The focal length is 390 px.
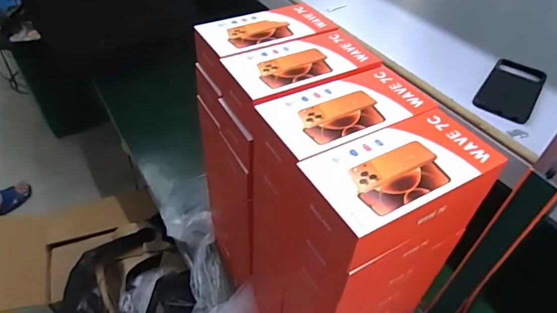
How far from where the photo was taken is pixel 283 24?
534 mm

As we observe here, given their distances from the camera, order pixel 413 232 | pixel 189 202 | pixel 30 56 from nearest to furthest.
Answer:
pixel 413 232
pixel 189 202
pixel 30 56

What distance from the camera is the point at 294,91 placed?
0.429 metres

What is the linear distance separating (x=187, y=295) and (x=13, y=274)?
2.429ft

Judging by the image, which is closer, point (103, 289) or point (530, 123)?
point (530, 123)

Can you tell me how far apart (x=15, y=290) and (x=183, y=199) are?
28.49 inches

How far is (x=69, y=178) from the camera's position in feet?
6.834

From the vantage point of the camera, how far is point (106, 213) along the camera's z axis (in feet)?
4.385

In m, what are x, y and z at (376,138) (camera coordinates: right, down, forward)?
(0.096, -0.017, 0.380)

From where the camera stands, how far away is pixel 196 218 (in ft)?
2.687

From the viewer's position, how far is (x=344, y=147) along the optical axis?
0.368 meters

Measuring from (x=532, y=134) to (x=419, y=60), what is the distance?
269 millimetres

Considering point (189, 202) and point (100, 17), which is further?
point (100, 17)

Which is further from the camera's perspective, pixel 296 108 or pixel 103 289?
pixel 103 289

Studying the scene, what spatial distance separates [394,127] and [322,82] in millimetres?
101

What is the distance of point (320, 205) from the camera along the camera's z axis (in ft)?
1.105

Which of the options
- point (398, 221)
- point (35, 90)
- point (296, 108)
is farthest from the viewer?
point (35, 90)

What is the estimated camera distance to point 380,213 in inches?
12.42

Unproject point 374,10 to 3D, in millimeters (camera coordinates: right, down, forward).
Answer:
(207, -312, 832)

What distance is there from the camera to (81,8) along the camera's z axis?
120.8 centimetres

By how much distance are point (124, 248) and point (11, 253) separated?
0.431m

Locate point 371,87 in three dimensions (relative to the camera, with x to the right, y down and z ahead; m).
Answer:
(0.106, -0.079, 0.444)

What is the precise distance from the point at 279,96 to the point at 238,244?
1.391 feet
